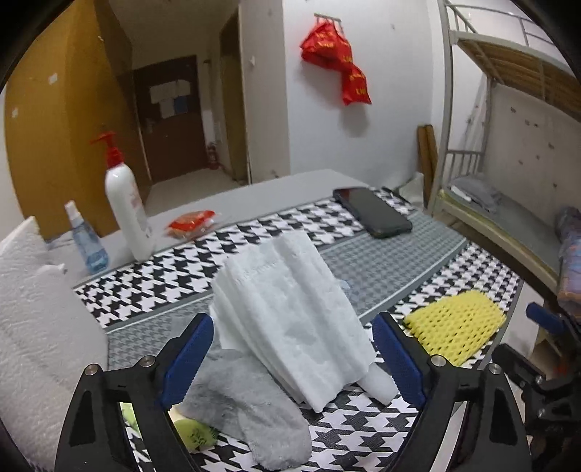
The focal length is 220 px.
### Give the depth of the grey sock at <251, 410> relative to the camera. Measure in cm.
Roughly 12.1 cm.

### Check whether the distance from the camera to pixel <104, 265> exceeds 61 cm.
No.

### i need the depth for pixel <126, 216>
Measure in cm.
Roughly 24.5 cm.

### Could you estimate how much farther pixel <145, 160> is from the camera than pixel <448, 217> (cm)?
Roughly 123.4 cm.

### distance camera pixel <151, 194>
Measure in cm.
Roughly 273.4 cm.

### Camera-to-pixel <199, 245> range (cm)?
Roughly 31.4 cm.

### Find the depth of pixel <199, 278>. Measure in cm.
Roughly 26.1 cm.

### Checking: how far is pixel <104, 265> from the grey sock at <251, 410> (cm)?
Roughly 34.8 cm.

